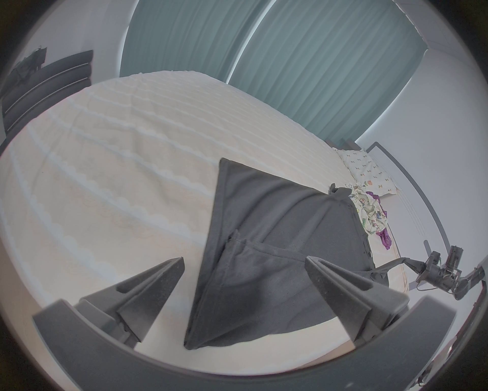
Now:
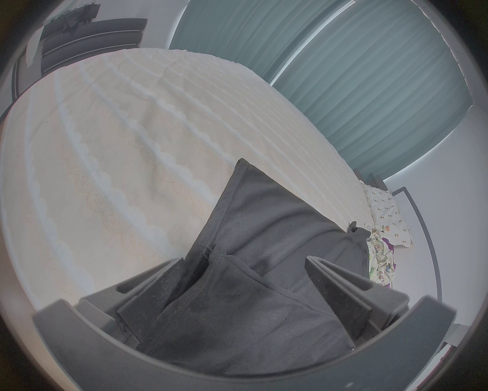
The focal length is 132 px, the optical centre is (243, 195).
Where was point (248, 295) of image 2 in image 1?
[259, 253]
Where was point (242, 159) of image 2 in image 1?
[222, 159]
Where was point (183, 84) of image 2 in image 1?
[152, 108]
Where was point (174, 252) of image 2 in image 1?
[196, 236]
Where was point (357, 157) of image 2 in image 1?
[325, 127]
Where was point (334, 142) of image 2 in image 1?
[299, 119]
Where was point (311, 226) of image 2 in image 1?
[293, 195]
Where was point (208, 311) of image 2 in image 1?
[234, 272]
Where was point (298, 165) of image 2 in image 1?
[269, 150]
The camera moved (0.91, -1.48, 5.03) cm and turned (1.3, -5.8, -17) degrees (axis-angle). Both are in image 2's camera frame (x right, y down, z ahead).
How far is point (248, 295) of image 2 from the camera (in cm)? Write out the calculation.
Match in image 1: (259, 253)
Lens distortion: too large to triangulate
Depth ≈ 11.8 cm
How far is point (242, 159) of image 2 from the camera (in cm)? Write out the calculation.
Match in image 1: (222, 159)
Lens distortion: small
Without the rotation = (222, 159) rotated by (-1.3, 5.8, 17) degrees = (246, 160)
Parallax in x = 246 − 242 = 4 px, too small to triangulate
Depth ≈ 20.4 cm
